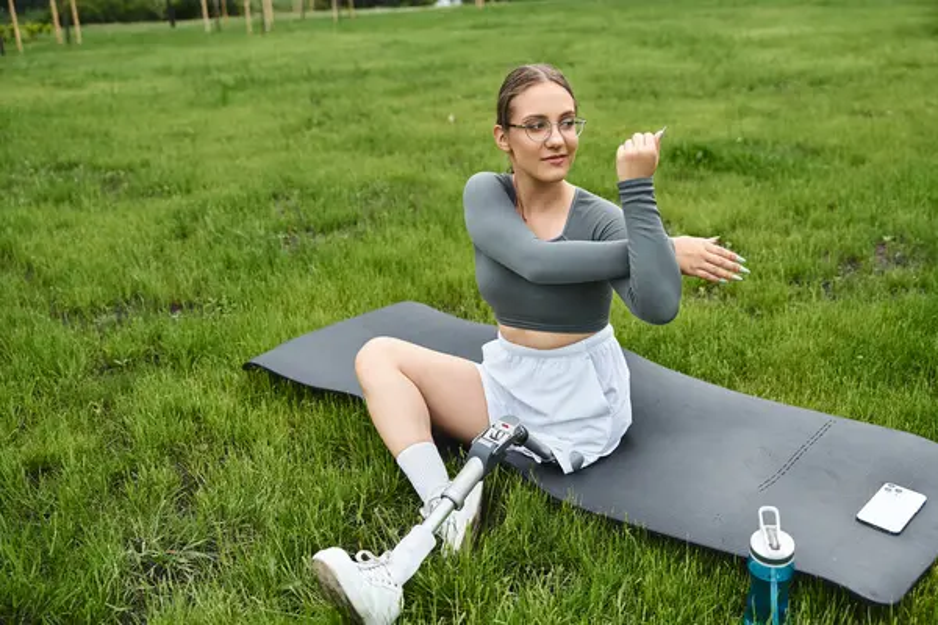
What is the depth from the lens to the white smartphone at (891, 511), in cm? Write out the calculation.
Edge pixels: (855, 516), (926, 497)
Real size across the view ≈ 19.2 cm
Size in pixels = √((926 - 855)² + (516 - 497)²) = 73 px
Focal length ≈ 870 px
Distance from the camera = focal length × real size / size in pixels = 870 × 19.2 / 73 = 228.8 cm
